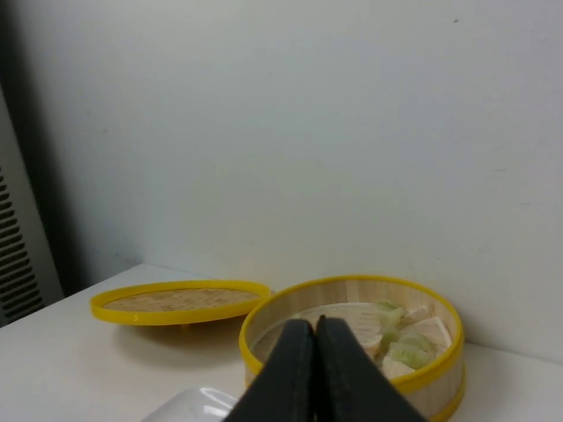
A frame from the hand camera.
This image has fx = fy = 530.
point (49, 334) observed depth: 33 in
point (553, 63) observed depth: 20 in
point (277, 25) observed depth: 28 in
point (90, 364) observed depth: 29 in
